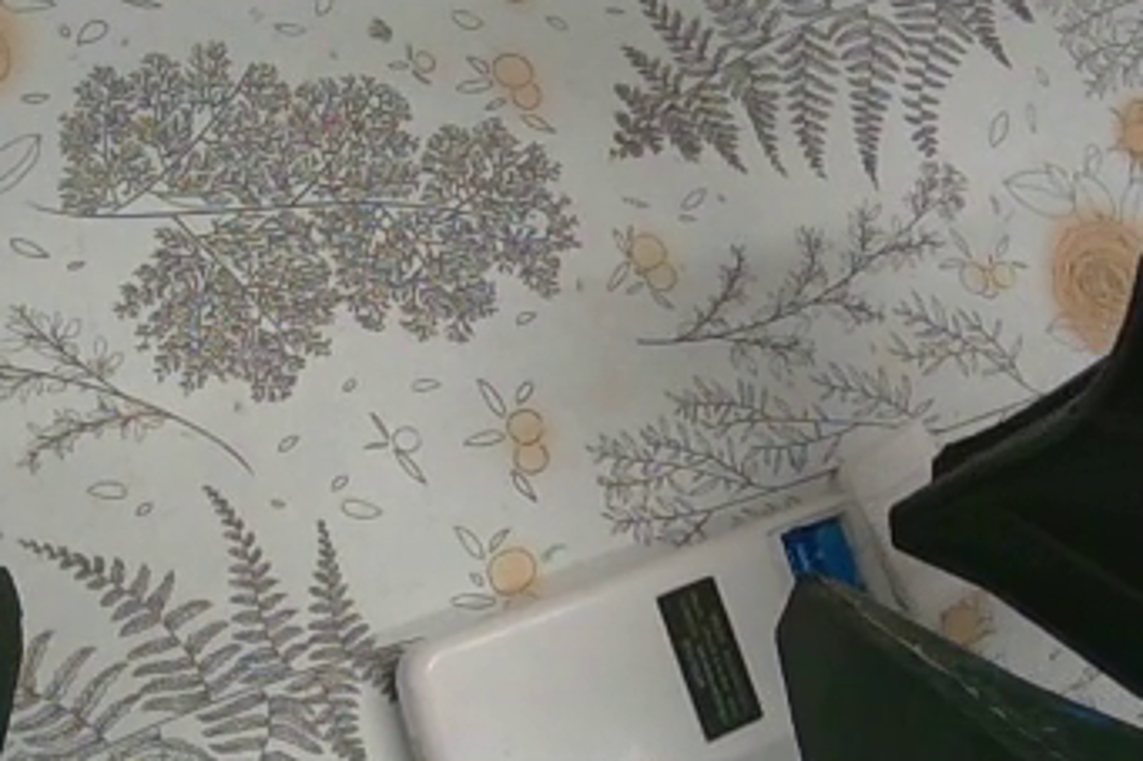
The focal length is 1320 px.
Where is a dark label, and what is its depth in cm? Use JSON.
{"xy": [725, 702], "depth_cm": 31.7}
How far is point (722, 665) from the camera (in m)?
0.318
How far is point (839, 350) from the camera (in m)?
0.364
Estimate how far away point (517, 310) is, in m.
0.338
